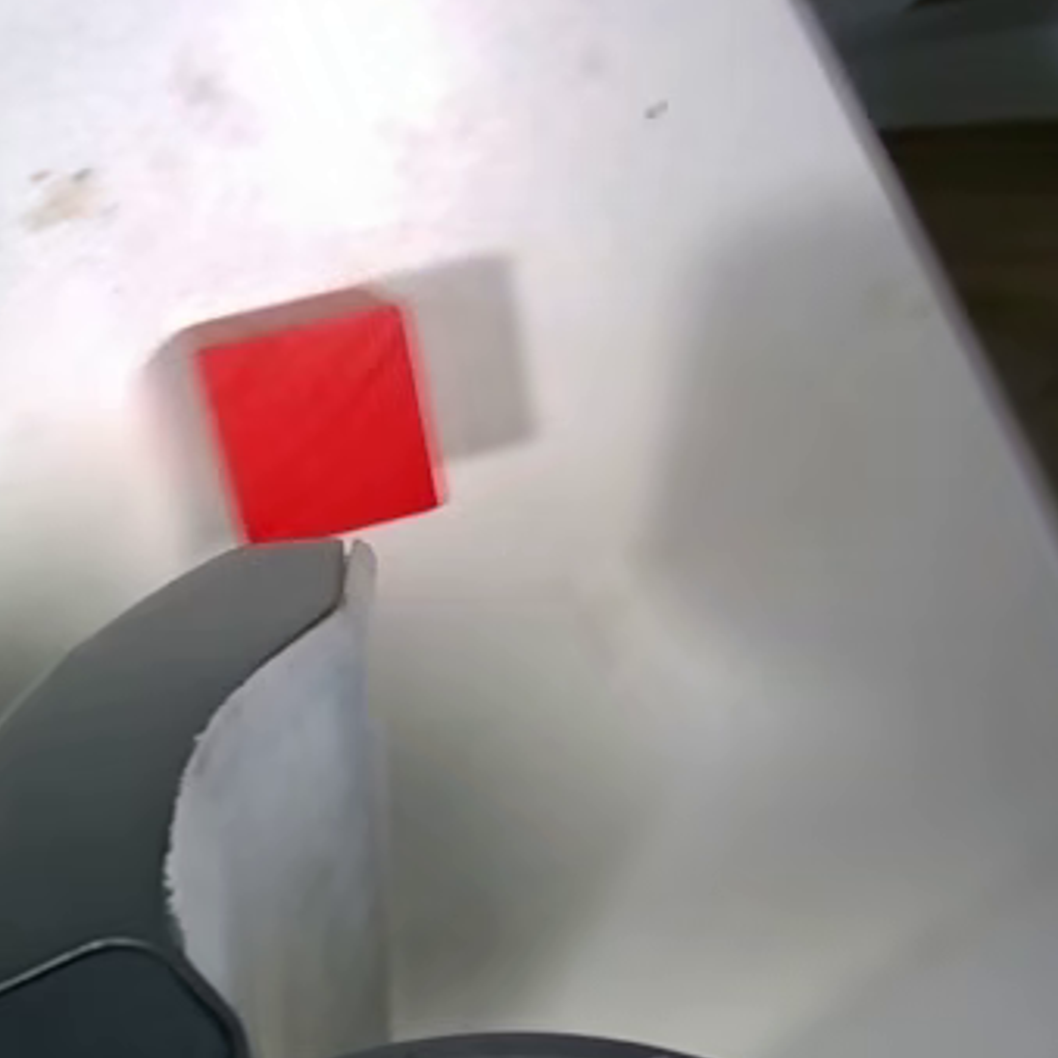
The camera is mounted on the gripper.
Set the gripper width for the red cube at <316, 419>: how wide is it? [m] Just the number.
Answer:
0.040
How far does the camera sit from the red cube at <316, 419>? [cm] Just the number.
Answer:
22.9
